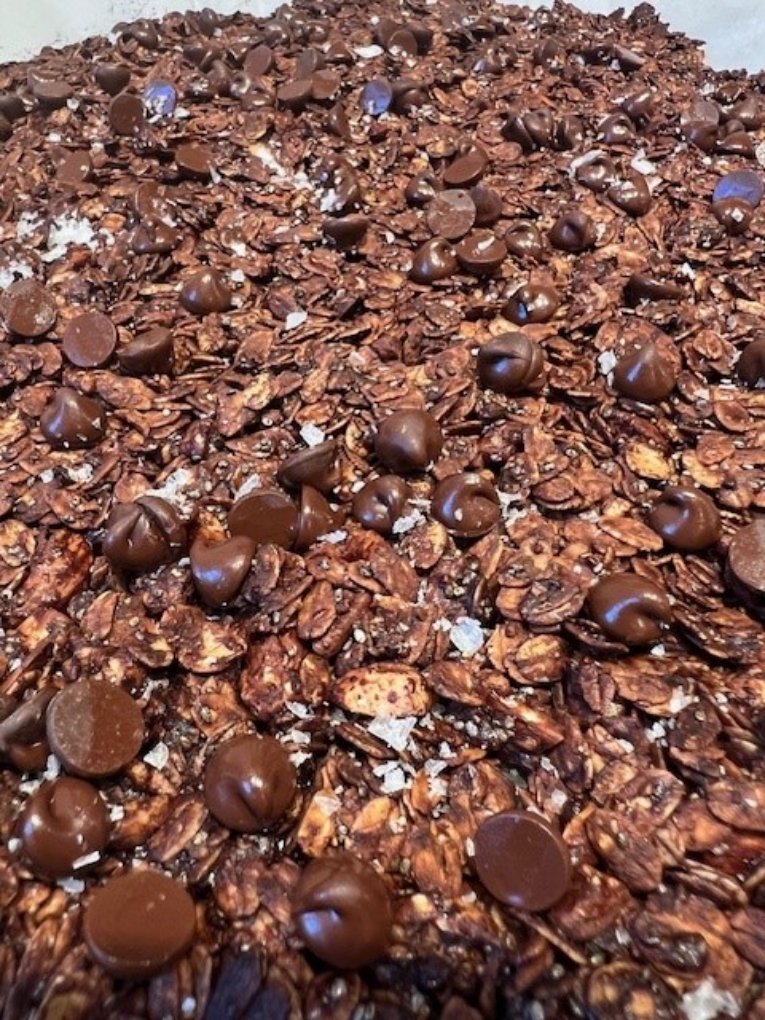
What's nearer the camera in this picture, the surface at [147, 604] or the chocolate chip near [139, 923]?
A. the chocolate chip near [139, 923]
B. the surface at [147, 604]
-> A
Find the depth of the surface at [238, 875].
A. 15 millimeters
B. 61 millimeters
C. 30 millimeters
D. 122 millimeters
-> D
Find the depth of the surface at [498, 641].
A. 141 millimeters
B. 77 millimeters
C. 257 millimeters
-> A
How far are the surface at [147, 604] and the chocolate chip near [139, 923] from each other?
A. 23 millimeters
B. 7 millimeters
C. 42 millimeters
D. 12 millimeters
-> C
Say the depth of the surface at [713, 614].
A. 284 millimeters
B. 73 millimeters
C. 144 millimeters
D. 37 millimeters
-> C
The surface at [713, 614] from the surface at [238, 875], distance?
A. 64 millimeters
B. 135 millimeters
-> A
